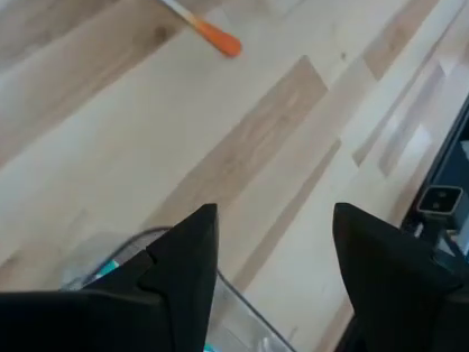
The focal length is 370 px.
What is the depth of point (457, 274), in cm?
6.4
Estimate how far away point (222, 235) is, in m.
0.301
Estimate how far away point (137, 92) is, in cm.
27.1
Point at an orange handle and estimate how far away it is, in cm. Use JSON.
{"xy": [223, 40], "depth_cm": 31.7}
